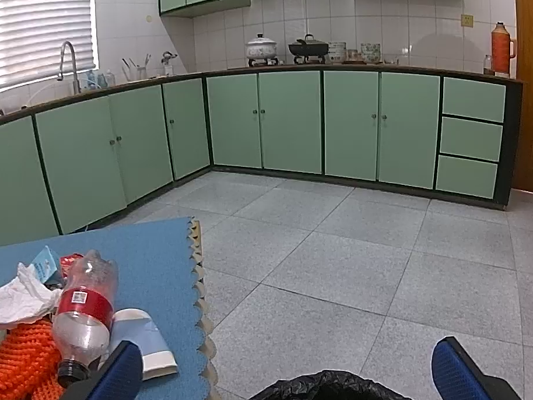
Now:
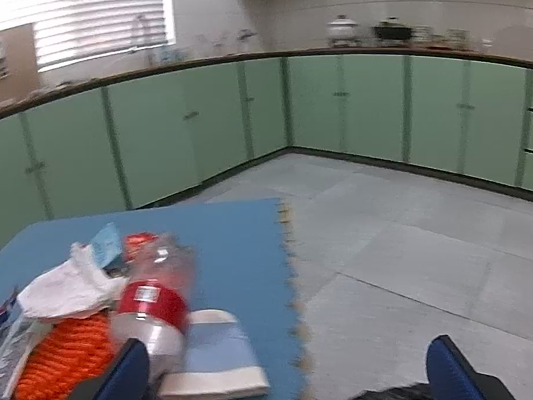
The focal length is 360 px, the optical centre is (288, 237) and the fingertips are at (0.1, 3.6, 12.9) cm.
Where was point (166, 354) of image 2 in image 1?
[97, 346]
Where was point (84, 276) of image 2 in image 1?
[29, 290]
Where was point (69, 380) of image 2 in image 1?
[24, 373]
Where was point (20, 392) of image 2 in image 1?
out of view
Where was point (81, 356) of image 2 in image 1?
[32, 353]
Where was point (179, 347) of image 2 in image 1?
[106, 339]
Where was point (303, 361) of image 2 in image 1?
[206, 347]
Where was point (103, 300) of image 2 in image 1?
[46, 308]
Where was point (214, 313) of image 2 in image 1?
[132, 312]
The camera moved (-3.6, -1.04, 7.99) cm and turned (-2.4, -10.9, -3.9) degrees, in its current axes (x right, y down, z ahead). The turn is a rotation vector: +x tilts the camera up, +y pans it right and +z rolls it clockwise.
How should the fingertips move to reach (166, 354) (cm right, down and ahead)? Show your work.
Same point in image 1: (97, 346)
Lens distortion: too large to triangulate
Estimated depth ≈ 24.5 cm
Right of the camera ≈ -9.0 cm
Down from the camera ≈ 8.7 cm
From the fingertips = (right, down, depth) − fingertips = (-9.0, 8.7, 24.5) − (0.1, 3.6, 12.9) = (-9.1, 5.1, 11.6) cm
Between the fingers? no
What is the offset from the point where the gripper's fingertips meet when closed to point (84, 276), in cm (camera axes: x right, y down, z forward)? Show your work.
Same point in image 1: (29, 290)
Lens distortion: too large to triangulate
Estimated depth ≈ 30.3 cm
Right of the camera ≈ -19.6 cm
Down from the camera ≈ 3.7 cm
From the fingertips = (right, down, depth) − fingertips = (-19.6, 3.7, 30.3) − (0.1, 3.6, 12.9) = (-19.7, 0.1, 17.4) cm
Between the fingers? no
